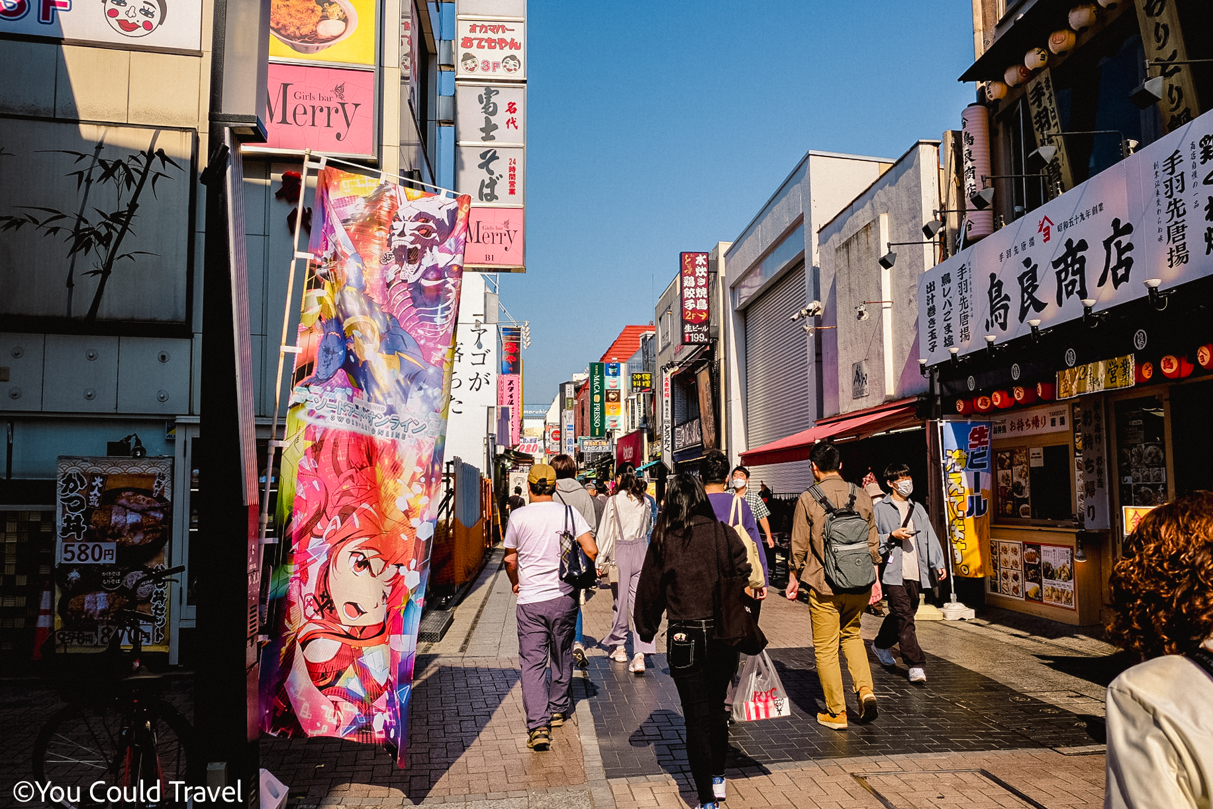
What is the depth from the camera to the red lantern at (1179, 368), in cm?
750.8
